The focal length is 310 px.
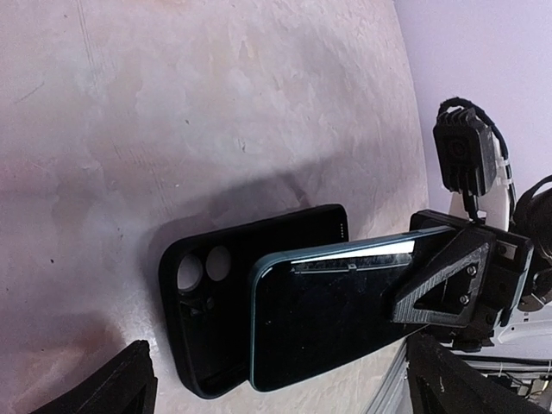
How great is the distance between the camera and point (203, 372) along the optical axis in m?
0.124

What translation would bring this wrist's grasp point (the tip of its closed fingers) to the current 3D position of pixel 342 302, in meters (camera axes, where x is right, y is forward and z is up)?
(0.029, 0.041, 0.007)

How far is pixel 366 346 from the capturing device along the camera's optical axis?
156 millimetres

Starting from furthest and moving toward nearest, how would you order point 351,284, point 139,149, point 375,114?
point 375,114, point 351,284, point 139,149

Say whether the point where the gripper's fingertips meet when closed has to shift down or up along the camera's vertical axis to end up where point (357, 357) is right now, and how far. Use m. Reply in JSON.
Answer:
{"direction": "down", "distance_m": 0.035}

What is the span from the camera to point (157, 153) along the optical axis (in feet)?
0.379

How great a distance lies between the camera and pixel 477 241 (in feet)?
0.517

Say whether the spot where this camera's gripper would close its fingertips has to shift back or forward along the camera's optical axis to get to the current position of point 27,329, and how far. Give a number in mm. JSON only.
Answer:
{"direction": "back", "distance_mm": 24}

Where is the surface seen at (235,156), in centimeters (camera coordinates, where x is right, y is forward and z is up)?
(-2.1, 15.1, 2.6)

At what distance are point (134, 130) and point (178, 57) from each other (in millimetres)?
43

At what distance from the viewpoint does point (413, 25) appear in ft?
1.970

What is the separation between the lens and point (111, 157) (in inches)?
3.93

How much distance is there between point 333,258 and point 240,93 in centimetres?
9.8

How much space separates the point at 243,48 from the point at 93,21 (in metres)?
0.089

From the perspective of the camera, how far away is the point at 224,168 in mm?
146

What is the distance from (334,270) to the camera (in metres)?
0.128

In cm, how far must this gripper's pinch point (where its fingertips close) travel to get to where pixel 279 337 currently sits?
2.8

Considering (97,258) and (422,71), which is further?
(422,71)

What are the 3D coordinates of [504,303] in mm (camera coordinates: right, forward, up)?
(149, 155, -63)

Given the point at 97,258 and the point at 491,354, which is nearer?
the point at 97,258

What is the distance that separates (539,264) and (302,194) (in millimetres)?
208

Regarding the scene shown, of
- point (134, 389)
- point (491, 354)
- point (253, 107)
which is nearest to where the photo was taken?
point (134, 389)

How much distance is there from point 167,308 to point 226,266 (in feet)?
0.124

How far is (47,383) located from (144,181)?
0.281 ft

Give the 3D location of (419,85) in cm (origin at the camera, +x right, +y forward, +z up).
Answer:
(33.6, 62.7, 28.7)

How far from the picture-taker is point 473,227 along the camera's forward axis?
6.88 inches
